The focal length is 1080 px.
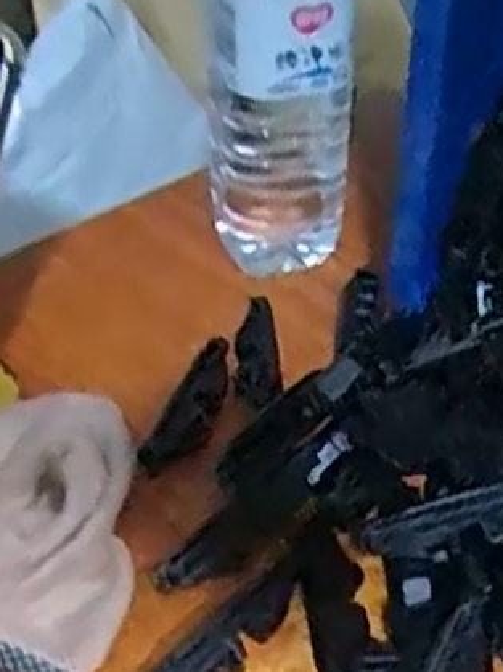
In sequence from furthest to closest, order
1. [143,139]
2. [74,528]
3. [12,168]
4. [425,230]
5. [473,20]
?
[143,139], [12,168], [425,230], [473,20], [74,528]

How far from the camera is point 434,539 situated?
40.0 centimetres

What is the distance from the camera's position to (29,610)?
38.1cm

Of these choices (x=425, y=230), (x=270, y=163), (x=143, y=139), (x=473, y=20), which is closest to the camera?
(x=473, y=20)

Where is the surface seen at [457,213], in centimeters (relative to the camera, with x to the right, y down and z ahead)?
(9.3, -5.5, 48.6)

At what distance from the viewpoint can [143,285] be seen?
54.8 centimetres

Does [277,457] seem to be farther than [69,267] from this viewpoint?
No

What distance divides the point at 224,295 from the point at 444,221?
129 mm

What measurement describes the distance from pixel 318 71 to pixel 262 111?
0.104ft

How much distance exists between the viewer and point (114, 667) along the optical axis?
0.379 metres

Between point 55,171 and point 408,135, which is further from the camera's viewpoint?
point 55,171

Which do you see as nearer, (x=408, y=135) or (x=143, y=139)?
(x=408, y=135)

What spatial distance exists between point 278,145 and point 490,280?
134 millimetres

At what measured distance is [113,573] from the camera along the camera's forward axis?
0.407m

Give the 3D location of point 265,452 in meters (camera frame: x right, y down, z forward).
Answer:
(0.006, 0.048, 0.443)

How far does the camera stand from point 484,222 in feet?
1.578

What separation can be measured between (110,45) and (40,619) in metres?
0.571

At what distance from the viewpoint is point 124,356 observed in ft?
1.704

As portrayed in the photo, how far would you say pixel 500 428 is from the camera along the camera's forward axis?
0.411m

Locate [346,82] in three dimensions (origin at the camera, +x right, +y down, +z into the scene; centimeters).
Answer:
(4.6, -12.0, 52.1)

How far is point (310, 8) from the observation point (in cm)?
48.2

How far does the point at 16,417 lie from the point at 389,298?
174 mm

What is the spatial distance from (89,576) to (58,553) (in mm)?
19
